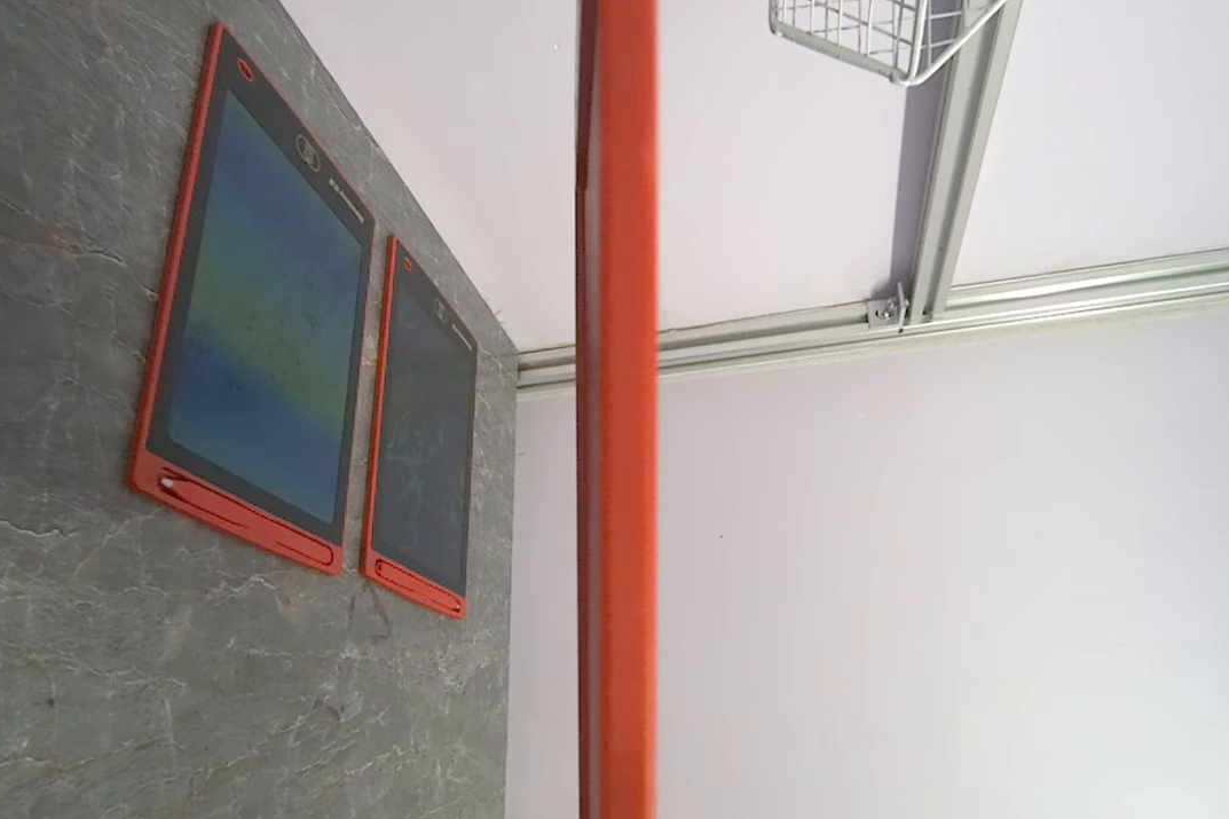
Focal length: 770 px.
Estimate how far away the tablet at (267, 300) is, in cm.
40.6
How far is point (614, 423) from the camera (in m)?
0.058
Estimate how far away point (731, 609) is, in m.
0.728
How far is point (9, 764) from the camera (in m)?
0.247
